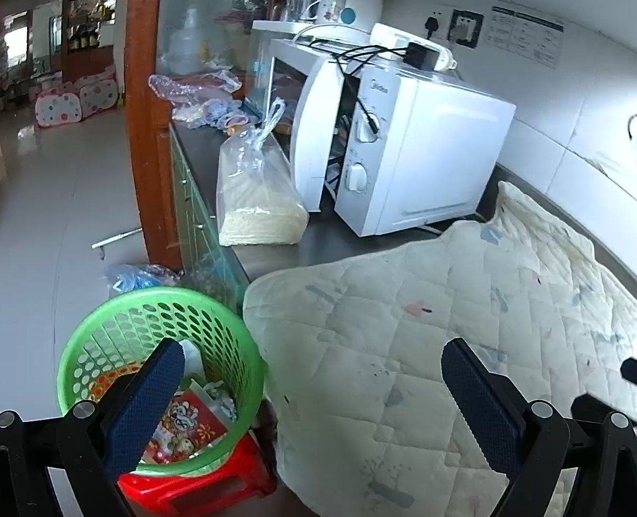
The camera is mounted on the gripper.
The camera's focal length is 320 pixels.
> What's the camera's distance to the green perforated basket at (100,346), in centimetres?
37.4 centimetres
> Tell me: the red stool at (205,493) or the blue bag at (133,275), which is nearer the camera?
The red stool
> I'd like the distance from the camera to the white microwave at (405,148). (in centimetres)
38.8 centimetres
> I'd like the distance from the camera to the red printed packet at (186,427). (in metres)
0.328 metres
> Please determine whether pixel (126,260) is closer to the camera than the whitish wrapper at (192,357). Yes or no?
No
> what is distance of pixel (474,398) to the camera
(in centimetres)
8.3 centimetres
